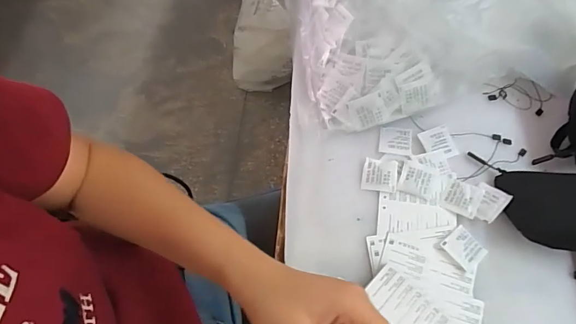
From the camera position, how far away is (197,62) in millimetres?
1567

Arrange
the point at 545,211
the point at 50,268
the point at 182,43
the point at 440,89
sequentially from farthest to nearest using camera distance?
the point at 182,43, the point at 440,89, the point at 545,211, the point at 50,268

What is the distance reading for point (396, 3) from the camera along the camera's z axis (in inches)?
18.97

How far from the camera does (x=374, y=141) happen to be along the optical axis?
1.614 ft

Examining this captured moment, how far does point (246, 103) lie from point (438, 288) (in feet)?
3.635

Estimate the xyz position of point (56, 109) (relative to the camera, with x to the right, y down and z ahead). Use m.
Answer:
(-0.176, -0.040, 0.316)

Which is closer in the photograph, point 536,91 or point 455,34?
point 455,34

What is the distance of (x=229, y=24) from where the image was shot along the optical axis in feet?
5.303

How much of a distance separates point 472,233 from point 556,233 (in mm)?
82

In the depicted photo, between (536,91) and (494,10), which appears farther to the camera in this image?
(536,91)

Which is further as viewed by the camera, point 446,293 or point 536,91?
point 536,91

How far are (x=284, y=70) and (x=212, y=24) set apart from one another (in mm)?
516

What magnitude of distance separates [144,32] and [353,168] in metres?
1.517

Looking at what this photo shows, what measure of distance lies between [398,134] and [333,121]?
8.4 centimetres

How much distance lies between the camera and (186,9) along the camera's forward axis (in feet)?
5.709

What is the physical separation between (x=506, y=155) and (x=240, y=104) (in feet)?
3.464

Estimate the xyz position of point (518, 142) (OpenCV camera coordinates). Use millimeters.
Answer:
(292, -24, 491)

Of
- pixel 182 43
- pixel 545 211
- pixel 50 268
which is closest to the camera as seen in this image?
pixel 50 268

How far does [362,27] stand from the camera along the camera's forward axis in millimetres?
480

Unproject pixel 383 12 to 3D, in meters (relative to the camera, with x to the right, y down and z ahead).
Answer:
(0.117, -0.182, 0.481)

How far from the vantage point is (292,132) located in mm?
507

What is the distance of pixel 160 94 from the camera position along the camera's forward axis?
4.855ft

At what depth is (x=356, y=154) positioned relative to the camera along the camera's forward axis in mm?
485
